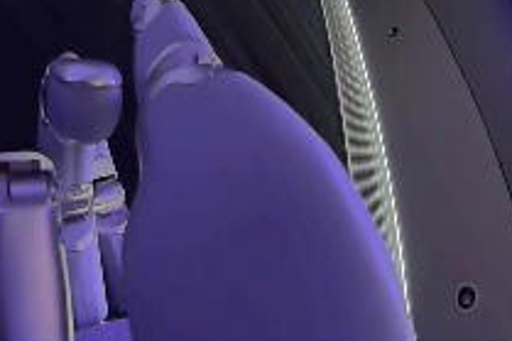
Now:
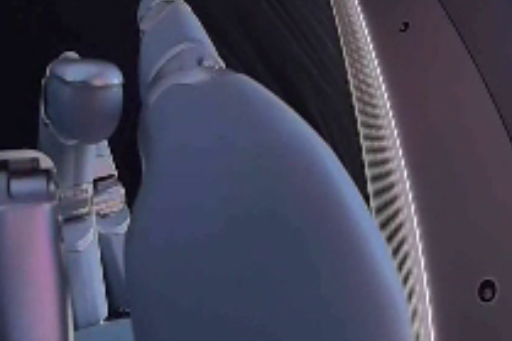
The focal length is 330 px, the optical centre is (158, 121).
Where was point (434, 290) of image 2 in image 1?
[414, 296]
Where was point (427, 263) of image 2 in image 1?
[407, 269]
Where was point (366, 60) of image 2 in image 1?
[354, 61]
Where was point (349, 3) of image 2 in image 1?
[339, 5]
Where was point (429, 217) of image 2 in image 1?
[410, 222]
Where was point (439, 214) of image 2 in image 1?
[421, 220]
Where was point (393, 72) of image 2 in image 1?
[380, 76]
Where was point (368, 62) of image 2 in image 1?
[356, 64]
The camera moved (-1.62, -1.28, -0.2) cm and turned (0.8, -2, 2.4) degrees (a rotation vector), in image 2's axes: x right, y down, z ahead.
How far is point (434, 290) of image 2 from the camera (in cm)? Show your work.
In image 1: (414, 296)
Lens distortion: too large to triangulate
Estimated depth ≈ 105.3 cm
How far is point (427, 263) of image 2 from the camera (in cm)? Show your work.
In image 1: (407, 269)
Lens distortion: too large to triangulate
Estimated depth ≈ 112.9 cm
